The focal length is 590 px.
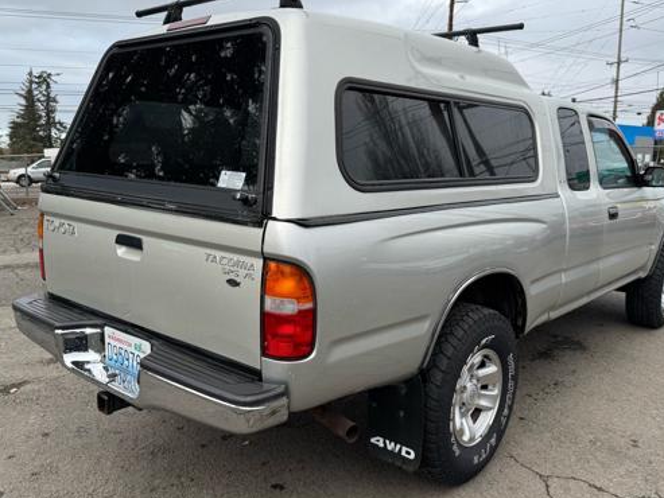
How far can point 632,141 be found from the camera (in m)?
33.2

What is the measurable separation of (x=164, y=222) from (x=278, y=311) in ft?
2.18

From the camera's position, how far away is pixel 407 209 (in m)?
2.47

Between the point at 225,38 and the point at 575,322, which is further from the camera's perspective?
the point at 575,322

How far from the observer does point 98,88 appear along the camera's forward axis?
3.14 metres

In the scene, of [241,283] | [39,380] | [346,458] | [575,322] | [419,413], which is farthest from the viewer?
[575,322]

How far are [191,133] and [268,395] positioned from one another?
1.19m

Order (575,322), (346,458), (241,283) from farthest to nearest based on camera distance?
(575,322)
(346,458)
(241,283)

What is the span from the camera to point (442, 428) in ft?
8.54

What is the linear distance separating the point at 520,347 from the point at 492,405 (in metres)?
1.96

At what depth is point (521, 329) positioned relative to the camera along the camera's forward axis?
334 cm

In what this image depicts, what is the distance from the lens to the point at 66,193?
2.95 meters

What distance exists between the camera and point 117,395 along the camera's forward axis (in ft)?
8.27

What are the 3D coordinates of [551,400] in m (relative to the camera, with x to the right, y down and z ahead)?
(1.46, 1.01, 3.86)

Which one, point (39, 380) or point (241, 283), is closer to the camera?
point (241, 283)

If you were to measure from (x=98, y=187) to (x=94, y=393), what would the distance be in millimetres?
1742

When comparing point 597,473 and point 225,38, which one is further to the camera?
point 597,473

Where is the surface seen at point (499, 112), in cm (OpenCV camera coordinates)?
(93, -76, 327)

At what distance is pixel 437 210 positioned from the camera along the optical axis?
262cm

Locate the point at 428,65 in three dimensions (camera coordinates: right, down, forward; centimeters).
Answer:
(46, -87, 279)

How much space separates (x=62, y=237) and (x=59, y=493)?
1227 mm

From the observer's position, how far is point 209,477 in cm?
298

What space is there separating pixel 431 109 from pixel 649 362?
3.10 m
